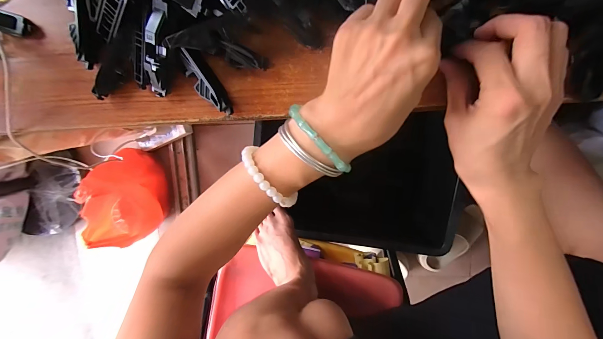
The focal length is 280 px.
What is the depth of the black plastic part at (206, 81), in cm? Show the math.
Endpoints: (182, 48), (227, 115)
Real span ~ 7.3 cm
Span in pixels = sqrt((227 - 182)**2 + (115 - 48)**2) = 81 px
Depth = focal length * real span / span in pixels = 280 * 7.3 / 81 = 25.2 cm
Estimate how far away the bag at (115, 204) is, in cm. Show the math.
Endpoints: (121, 149), (121, 248)
Real span ~ 27.5 cm
Span in pixels = 248 - 149 = 99 px
Depth = focal length * real span / span in pixels = 280 * 27.5 / 99 = 77.8 cm
